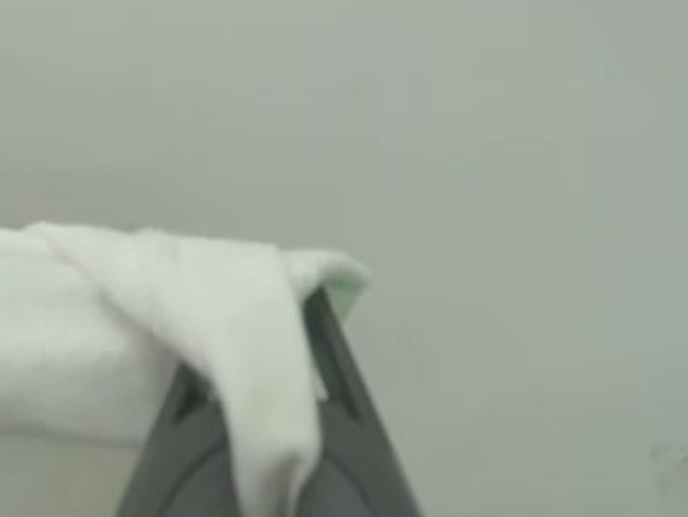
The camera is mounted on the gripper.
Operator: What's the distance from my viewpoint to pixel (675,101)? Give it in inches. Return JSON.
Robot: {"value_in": 21.2}
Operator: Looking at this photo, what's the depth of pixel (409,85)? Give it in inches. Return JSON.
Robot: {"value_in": 21.2}
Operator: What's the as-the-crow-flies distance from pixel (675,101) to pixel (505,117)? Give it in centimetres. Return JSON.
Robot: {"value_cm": 10.5}
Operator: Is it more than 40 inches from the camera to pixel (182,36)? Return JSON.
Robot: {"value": false}
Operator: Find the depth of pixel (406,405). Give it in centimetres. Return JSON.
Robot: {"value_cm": 62.7}
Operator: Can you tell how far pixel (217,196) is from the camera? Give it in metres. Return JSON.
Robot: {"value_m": 0.569}
